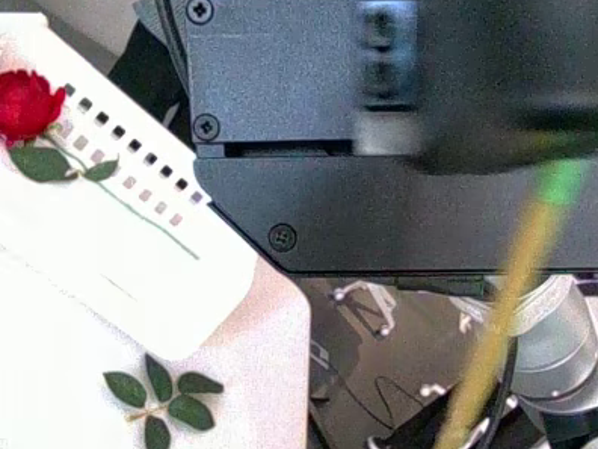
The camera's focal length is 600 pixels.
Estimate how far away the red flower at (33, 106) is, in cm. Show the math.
Actual size ≈ 7.8 cm
Endpoints: (33, 71), (33, 138)
Apparent size = 138 - 71 = 67 px
Distance from the camera = focal length × actual size / apparent size = 600 × 7.8 / 67 = 69.9 cm
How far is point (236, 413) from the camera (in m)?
0.616
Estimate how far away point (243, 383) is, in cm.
66.6
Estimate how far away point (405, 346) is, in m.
3.814
